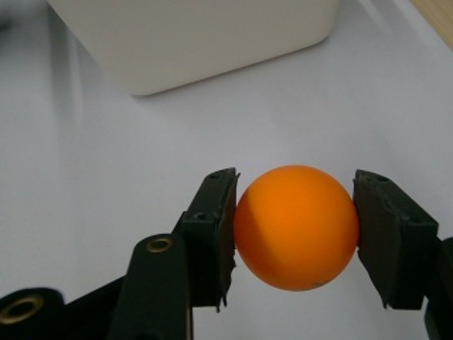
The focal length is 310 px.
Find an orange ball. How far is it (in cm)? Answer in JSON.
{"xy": [296, 220], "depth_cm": 7.8}
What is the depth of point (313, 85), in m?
0.33
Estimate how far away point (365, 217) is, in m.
0.09
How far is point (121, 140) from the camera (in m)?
0.31
